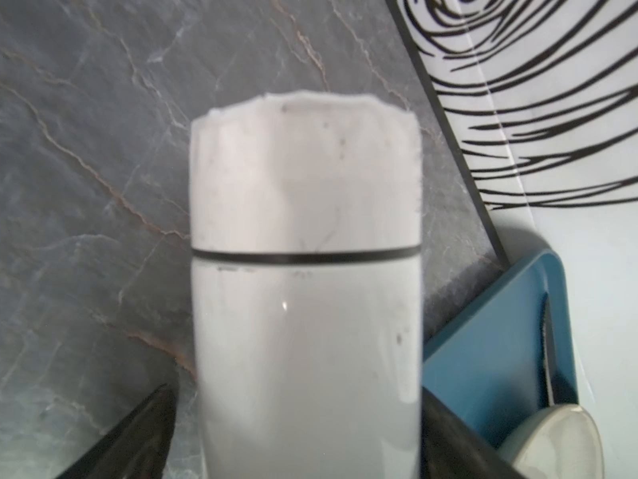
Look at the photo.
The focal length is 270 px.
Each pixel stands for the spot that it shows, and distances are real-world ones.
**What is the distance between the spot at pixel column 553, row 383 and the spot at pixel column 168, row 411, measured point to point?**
302 millimetres

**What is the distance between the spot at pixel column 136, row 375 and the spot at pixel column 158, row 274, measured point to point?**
33 millimetres

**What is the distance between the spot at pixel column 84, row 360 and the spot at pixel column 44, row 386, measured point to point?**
11 millimetres

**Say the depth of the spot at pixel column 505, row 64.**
167 millimetres

